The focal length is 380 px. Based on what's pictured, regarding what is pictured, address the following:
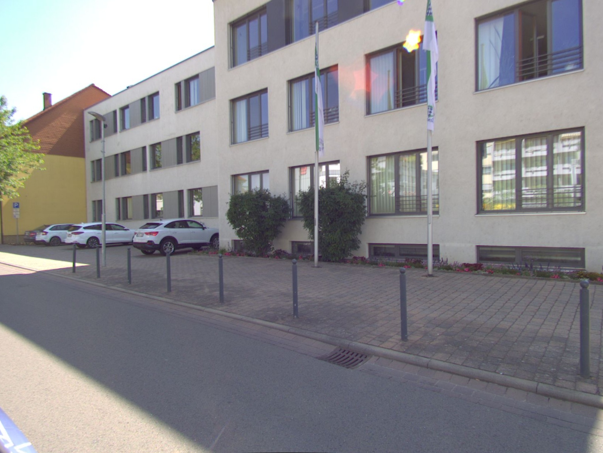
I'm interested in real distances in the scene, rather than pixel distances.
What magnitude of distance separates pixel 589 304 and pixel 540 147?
5.10 m

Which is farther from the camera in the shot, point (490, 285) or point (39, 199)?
point (39, 199)

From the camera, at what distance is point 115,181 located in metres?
28.6

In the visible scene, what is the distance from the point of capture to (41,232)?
24106mm

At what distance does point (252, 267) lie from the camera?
1180 centimetres

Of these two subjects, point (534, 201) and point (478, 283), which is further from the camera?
point (534, 201)

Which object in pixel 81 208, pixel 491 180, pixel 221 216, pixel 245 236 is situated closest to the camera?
pixel 491 180

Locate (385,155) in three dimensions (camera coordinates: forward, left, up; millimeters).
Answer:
(12194, -2705, 2223)

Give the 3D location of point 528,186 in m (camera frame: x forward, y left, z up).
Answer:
(10.02, -5.94, 1.02)

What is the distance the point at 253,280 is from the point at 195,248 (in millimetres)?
10520

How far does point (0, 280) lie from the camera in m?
10.6

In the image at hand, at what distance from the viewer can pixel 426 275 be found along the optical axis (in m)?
9.07

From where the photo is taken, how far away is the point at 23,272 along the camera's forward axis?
1254cm

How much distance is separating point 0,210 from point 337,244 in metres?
29.2

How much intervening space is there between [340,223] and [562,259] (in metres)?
5.70

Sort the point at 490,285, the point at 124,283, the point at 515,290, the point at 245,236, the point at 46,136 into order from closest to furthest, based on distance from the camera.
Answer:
the point at 515,290 → the point at 490,285 → the point at 124,283 → the point at 245,236 → the point at 46,136

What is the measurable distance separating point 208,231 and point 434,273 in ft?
38.1

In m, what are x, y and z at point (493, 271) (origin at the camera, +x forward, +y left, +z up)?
(9.24, -4.64, -1.05)

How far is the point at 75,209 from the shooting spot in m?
31.3

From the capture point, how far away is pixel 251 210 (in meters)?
13.1

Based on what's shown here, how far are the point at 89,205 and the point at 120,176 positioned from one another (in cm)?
589

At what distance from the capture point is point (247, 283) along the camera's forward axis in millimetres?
9029

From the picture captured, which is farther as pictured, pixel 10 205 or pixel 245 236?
pixel 10 205
